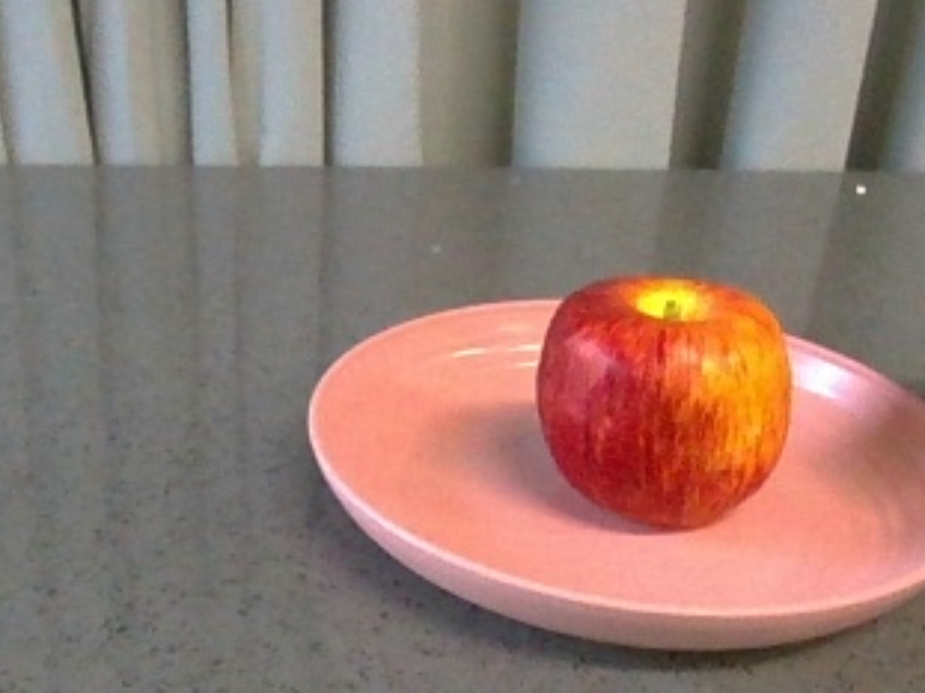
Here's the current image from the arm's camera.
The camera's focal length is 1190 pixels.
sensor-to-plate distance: 366 mm
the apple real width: 68 mm
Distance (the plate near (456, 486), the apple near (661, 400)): 76 mm
